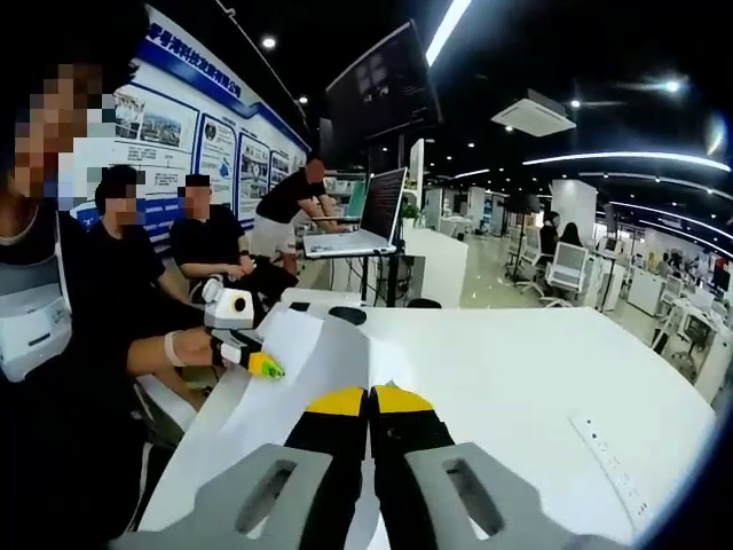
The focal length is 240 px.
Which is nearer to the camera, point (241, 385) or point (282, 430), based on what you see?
point (282, 430)

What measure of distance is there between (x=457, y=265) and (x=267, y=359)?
1.972m

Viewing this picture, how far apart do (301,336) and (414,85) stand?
2.197ft

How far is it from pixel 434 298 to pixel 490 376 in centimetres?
179.0

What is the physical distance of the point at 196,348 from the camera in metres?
0.306

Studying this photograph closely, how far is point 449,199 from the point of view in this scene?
15.518ft

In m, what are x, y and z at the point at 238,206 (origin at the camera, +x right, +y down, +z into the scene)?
(-1.470, -0.814, 2.377)

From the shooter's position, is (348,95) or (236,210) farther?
(236,210)

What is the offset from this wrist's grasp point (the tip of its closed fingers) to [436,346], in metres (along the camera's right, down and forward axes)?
(0.133, 0.088, 0.348)

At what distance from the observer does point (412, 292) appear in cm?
221.0

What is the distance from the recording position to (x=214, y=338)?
0.961ft

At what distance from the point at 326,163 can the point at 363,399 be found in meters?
1.513

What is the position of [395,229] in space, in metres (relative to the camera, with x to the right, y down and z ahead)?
(0.084, -0.147, 0.715)

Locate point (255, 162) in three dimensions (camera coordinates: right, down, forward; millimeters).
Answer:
(-1442, -1496, 2603)

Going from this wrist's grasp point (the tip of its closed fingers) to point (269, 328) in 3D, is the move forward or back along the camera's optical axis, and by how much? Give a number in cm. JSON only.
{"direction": "forward", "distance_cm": 20.0}

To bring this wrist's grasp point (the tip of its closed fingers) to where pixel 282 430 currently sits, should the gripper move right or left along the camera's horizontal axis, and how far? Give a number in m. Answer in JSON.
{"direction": "left", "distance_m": 0.113}

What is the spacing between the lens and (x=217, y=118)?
155.7 cm

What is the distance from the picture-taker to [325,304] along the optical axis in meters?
0.648

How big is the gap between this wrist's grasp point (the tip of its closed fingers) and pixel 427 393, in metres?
0.262

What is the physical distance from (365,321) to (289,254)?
1772 mm

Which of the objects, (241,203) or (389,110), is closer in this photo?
(389,110)

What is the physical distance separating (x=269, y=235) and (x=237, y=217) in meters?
0.774

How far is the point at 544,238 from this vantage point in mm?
2613

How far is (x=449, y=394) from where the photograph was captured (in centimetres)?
33.7

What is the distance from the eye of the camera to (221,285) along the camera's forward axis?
1.112 ft

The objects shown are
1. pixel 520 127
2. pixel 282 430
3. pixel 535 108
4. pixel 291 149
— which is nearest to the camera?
pixel 282 430

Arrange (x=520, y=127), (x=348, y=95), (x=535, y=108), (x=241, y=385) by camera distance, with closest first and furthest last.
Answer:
(x=241, y=385)
(x=348, y=95)
(x=535, y=108)
(x=520, y=127)
